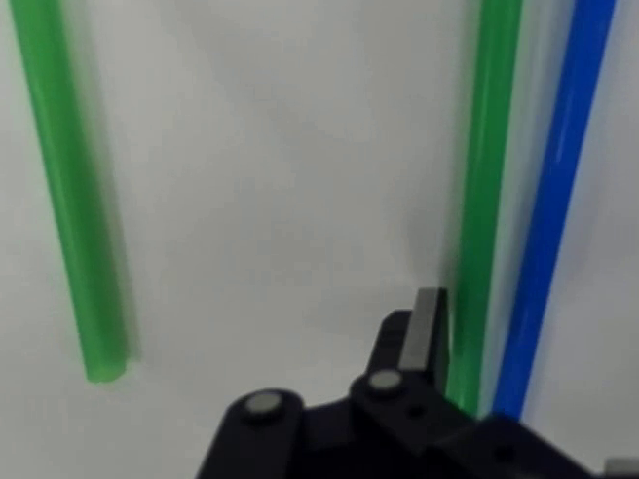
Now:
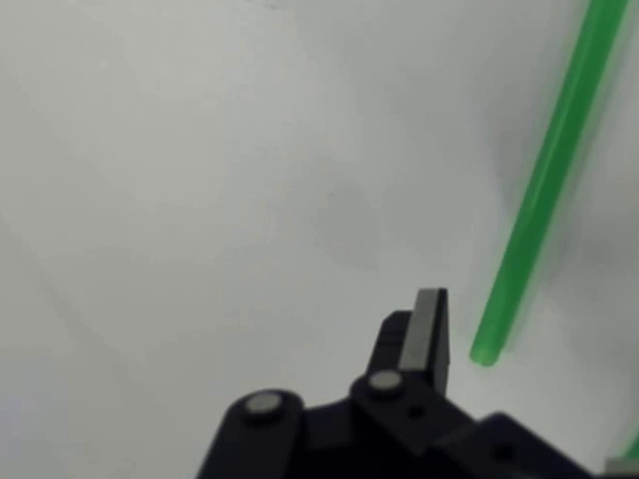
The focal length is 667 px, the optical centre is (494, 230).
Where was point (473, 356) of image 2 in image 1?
[90, 370]
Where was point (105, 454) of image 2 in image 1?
out of view
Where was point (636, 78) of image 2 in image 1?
[102, 9]
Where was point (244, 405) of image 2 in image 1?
on the gripper
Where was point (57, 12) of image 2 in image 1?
out of view
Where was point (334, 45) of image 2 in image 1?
out of view
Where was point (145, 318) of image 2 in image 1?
out of view
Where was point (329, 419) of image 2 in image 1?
on the gripper
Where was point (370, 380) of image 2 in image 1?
on the gripper
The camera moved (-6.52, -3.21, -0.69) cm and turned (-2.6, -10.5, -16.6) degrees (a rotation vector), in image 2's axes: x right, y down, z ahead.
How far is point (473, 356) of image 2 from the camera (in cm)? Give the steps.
Same point in image 1: (90, 370)
Lens distortion: small
Without the rotation = (90, 370) rotated by (2.6, 10.5, 16.6) degrees = (226, 235)
Shift in x = 226 - 473 = -247 px
Pixels from centre = 226 - 494 = -268 px
Depth = (focal length × move right - pixels from centre × move ahead) / shift = (667 × (-6.52) - (-268) × (-0.69)) / (-247) = (-4348.84 - 184.92) / (-247) = -4533.76 / (-247) = 18.4 cm
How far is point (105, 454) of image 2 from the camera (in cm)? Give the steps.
Same point in image 1: out of view, so can't triangulate
Depth by eye ≈ 26.2 cm
